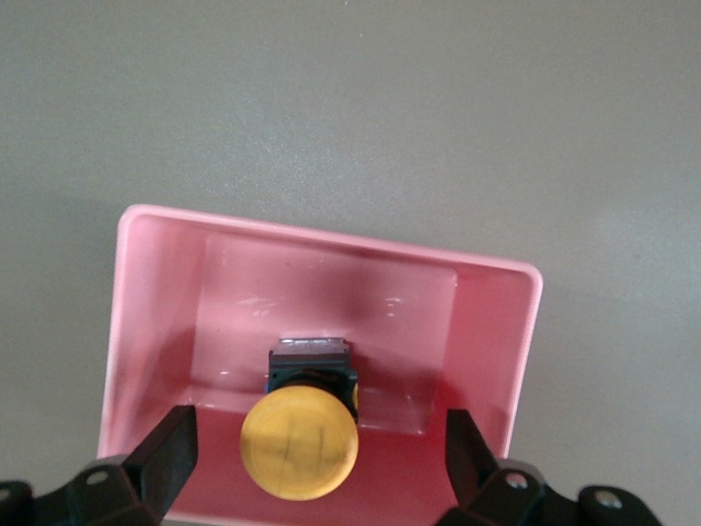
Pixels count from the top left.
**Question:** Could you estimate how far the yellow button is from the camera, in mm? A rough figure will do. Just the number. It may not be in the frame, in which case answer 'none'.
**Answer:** 137

